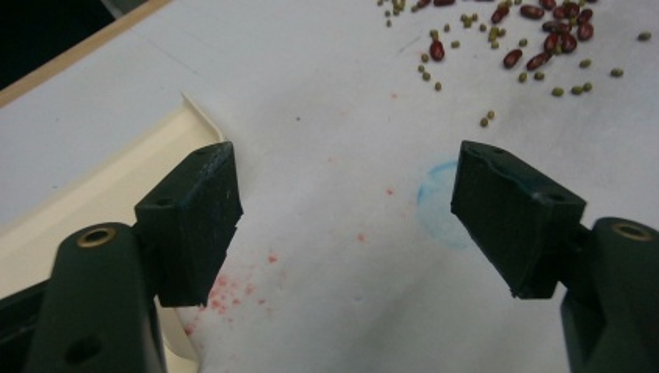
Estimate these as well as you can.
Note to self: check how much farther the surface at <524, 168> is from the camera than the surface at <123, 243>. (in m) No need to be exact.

0.02 m

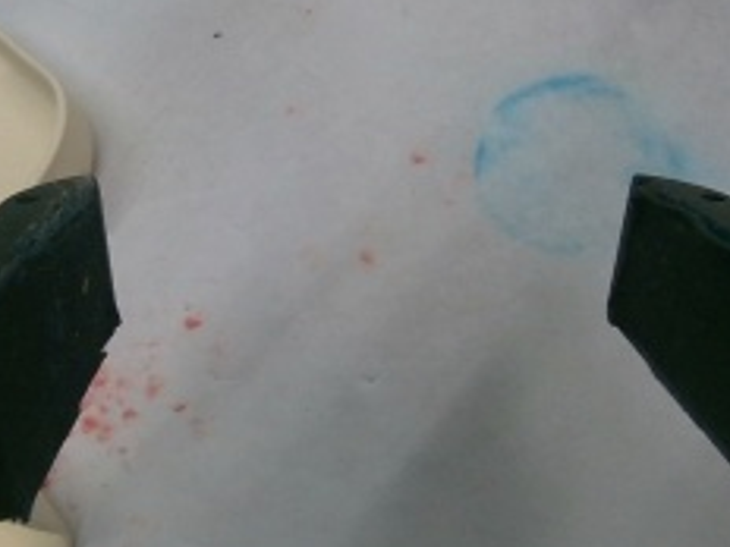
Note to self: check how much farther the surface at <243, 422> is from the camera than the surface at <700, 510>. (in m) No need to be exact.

0.03 m

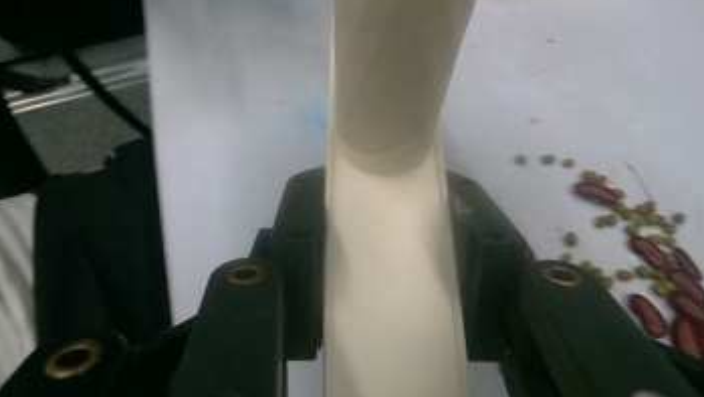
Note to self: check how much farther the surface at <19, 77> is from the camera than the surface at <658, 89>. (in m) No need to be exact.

0.89 m

